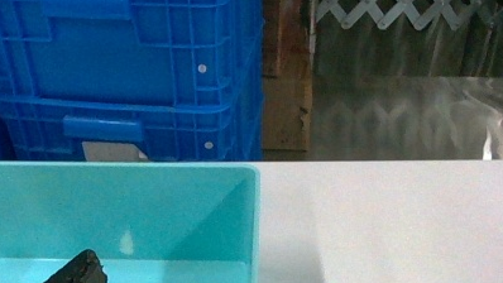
> how far sideways is the blue box at (172, 229) from the tool tip
Give it in centimeters. Round it.
10 cm to the left
> How far must I push the gripper forward so the fingertips line up with the blue box at (172, 229)? Give it in centimeters. Round it.
27 cm
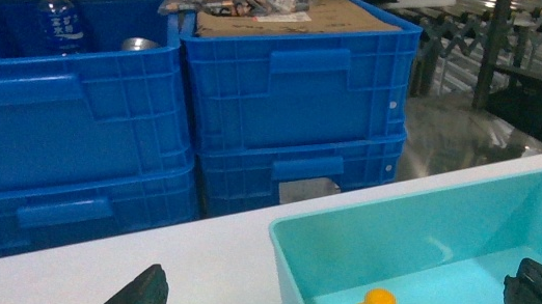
> how far sideways is the light teal smooth plastic tub from the tool tip
Give it in centimeters. Round it.
14 cm to the right
> How far must I push the gripper forward so the fingertips line up with the light teal smooth plastic tub? Give it in centimeters. Round it.
27 cm
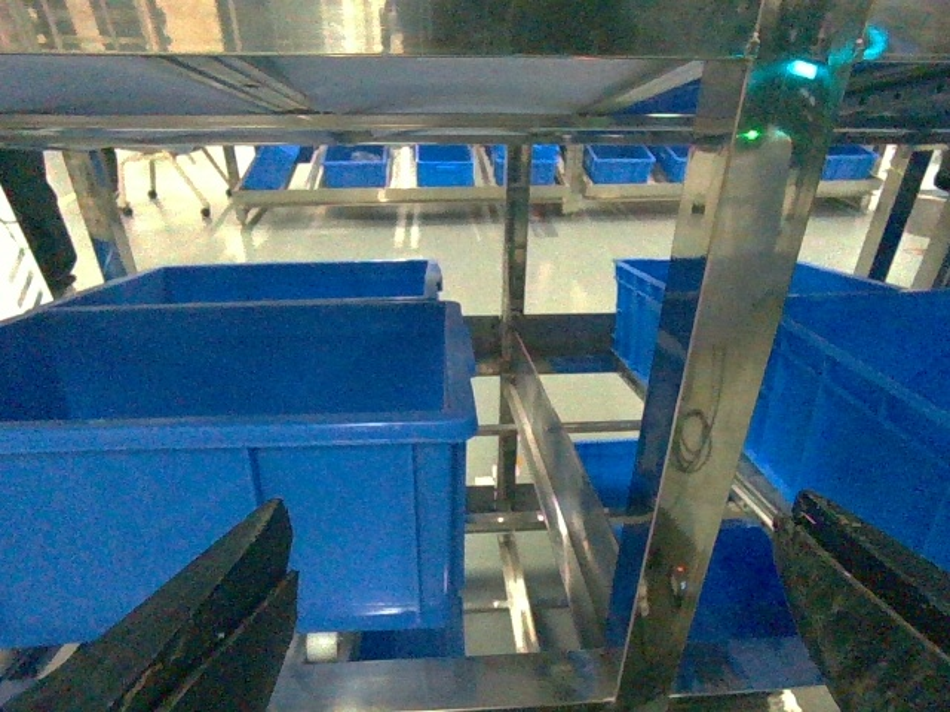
> how far sideways is the blue box at (358, 466) from the tool tip
Give it in centimeters. Round it.
9 cm to the left
> How far must I push the gripper forward so the fingertips line up with the blue box at (358, 466)? Give it in centimeters. Round it.
22 cm
